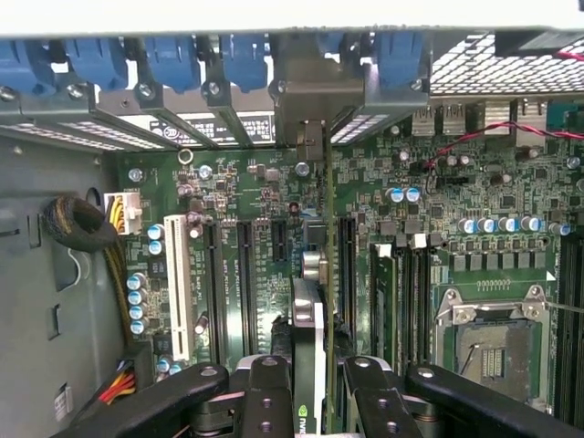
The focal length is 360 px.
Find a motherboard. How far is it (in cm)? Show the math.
Location: (444, 262)
Endpoints: (144, 224), (558, 275)
Size in the image = sqrt((558 - 144)^2 + (275 - 224)^2) = 417 px
Actual size ≈ 26.5 cm
Depth = focal length * actual size / size in the image = 360 * 26.5 / 417 = 22.9 cm
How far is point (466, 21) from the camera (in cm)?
6.7
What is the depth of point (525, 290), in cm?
23.0
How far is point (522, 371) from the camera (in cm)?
23.4
